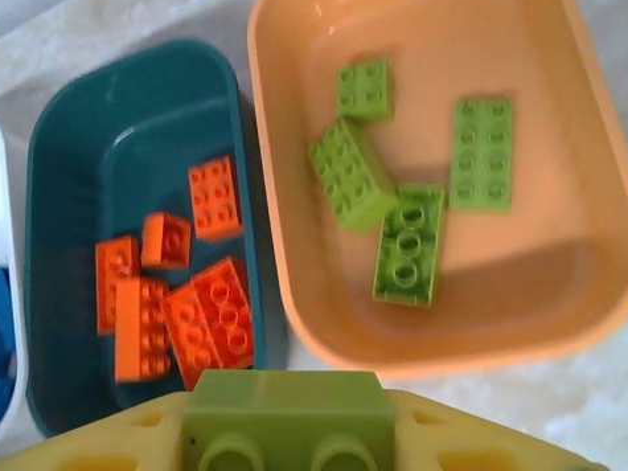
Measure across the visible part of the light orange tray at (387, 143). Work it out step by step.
Actual size: about 16.5 cm
Edges: (263, 162), (613, 109)
Apparent size = sqrt((613 - 263)^2 + (162 - 109)^2) = 354 px
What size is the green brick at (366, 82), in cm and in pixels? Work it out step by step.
Actual size: about 3.4 cm
Edges: (366, 62), (366, 119)
Apparent size = 119 - 62 = 57 px
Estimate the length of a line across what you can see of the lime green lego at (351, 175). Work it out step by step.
Actual size: about 3.6 cm
Edges: (324, 189), (380, 161)
Apparent size = sqrt((380 - 324)^2 + (189 - 161)^2) = 63 px
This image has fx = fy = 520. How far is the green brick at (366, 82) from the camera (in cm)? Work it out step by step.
Distance from the camera = focal length * actual size / apparent size = 520 * 3.4 / 57 = 31.0 cm
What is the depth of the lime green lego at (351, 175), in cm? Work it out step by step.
Distance from the camera = focal length * actual size / apparent size = 520 * 3.6 / 63 = 29.7 cm
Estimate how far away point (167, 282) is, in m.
0.361
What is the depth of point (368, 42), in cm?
34.2
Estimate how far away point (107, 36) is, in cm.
44.8
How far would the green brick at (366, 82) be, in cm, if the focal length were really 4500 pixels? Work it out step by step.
Distance from the camera = focal length * actual size / apparent size = 4500 * 3.4 / 57 = 268.4 cm
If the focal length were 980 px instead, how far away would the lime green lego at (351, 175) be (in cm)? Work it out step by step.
Distance from the camera = focal length * actual size / apparent size = 980 * 3.6 / 63 = 56.0 cm
